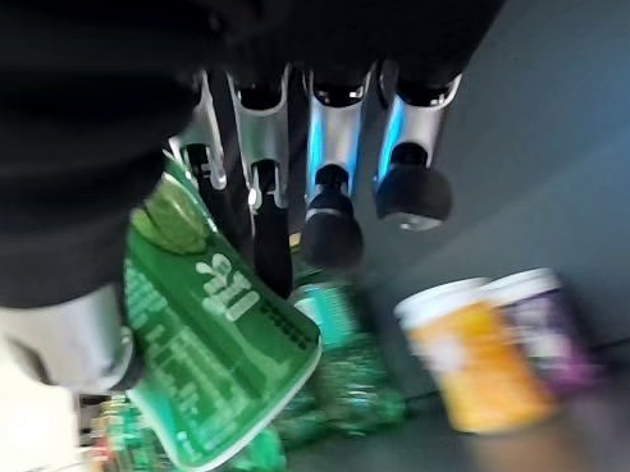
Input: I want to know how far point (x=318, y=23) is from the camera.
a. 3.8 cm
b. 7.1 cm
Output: b
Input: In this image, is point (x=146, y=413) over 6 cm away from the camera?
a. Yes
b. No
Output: a
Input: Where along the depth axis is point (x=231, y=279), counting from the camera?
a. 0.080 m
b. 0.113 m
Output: b
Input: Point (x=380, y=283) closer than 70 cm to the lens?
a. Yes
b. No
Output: a
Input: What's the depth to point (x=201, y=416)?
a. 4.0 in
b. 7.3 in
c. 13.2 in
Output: a
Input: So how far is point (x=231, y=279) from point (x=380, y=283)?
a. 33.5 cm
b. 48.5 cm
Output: b
